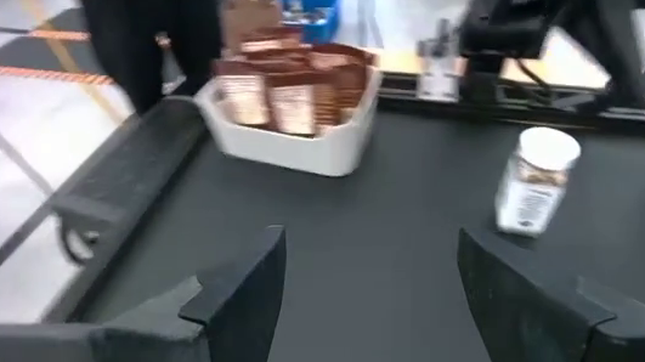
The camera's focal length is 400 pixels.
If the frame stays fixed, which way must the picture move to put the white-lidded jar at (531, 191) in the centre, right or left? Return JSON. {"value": "left"}
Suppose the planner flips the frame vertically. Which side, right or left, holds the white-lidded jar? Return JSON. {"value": "right"}
